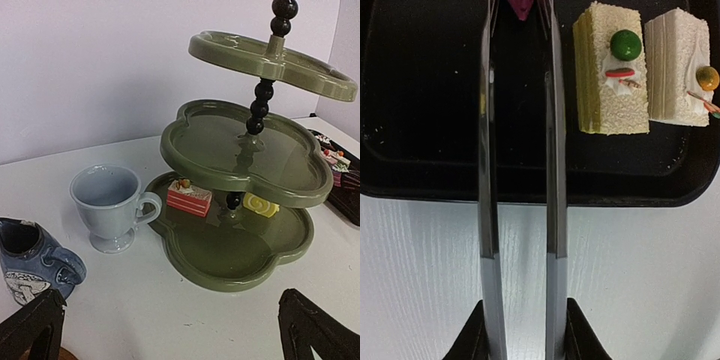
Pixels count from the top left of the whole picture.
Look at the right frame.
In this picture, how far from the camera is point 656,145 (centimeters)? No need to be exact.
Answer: 16 cm
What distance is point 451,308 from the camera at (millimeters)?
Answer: 158 mm
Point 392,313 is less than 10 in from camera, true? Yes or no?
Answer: yes
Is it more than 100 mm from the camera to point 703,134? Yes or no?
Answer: yes
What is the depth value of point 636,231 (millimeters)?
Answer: 169 mm
